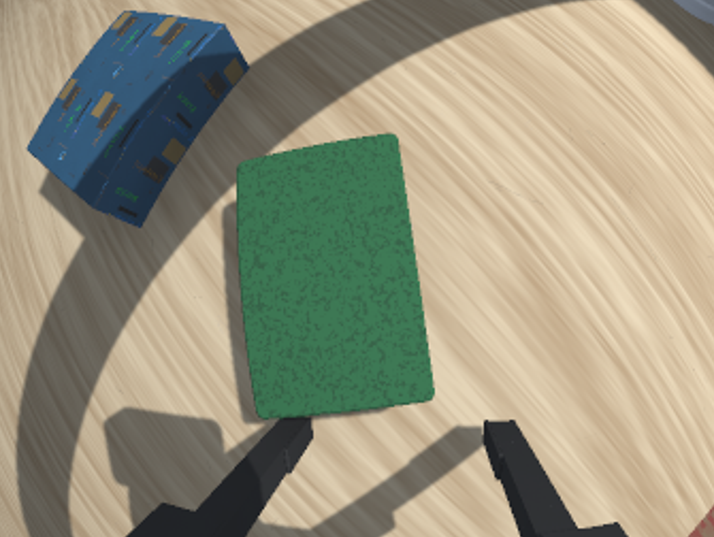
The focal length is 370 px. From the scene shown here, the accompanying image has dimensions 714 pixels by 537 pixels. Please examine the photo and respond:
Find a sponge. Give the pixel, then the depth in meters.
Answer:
(331, 280), 0.140 meters

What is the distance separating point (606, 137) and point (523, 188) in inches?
2.65

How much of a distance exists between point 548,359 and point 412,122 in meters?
0.136

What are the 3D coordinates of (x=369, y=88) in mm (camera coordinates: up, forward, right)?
(100, 188, 4)

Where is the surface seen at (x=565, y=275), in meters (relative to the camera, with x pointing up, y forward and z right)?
(-0.002, 0.157, 0.100)

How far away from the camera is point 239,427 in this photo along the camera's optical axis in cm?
16.6

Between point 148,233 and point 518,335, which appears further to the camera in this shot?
point 148,233

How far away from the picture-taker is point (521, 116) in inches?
6.87

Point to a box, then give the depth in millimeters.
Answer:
(137, 109), 158 millimeters

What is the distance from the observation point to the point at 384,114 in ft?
0.603

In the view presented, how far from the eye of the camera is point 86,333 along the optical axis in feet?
0.619

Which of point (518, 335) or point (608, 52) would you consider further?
point (608, 52)

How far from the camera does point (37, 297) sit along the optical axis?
0.201 meters

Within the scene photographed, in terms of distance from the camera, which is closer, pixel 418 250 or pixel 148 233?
pixel 418 250

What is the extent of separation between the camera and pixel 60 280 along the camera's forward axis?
19.9 centimetres

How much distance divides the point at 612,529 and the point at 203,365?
18.3 cm

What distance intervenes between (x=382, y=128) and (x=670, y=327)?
0.614ft

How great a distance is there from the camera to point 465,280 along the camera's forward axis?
0.163 m

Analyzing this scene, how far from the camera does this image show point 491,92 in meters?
0.179
